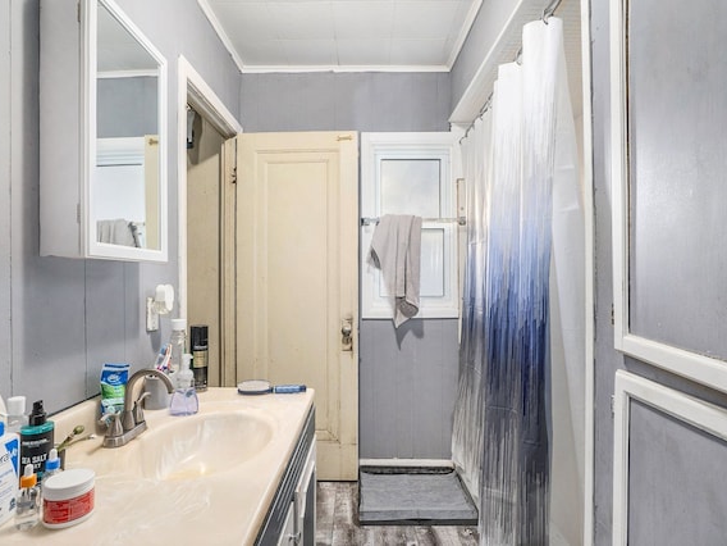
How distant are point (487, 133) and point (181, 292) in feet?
4.96

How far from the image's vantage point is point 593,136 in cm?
105

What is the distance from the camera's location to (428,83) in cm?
270

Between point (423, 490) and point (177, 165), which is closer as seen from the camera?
point (177, 165)

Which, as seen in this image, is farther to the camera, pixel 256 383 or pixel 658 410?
pixel 256 383

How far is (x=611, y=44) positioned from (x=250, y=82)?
2.26 metres

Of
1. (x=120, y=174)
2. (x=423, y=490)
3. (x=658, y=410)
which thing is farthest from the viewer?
(x=423, y=490)

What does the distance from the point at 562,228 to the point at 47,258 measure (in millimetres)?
1327

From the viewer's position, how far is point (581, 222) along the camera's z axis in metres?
1.27

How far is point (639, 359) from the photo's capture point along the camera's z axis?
0.87m

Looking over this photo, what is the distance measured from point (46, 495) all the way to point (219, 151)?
2214 millimetres

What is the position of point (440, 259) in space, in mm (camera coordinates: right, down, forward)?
(473, -82, 2688)

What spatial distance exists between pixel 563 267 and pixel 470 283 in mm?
955

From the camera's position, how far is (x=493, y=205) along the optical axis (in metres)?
1.69

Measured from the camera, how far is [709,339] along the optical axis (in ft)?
2.22

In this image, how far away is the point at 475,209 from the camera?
2152 mm

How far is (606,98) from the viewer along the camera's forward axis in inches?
39.1

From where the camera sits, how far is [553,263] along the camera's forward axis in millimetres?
1304

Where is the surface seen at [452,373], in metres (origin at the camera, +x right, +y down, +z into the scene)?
(0.54, 0.61, 2.68)

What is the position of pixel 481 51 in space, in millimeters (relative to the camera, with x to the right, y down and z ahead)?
(536, -1001, 1995)

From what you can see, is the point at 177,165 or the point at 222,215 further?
the point at 222,215

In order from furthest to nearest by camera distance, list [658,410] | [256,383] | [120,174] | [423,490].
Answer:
[423,490] > [256,383] > [120,174] > [658,410]

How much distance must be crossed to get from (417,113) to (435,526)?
7.47ft
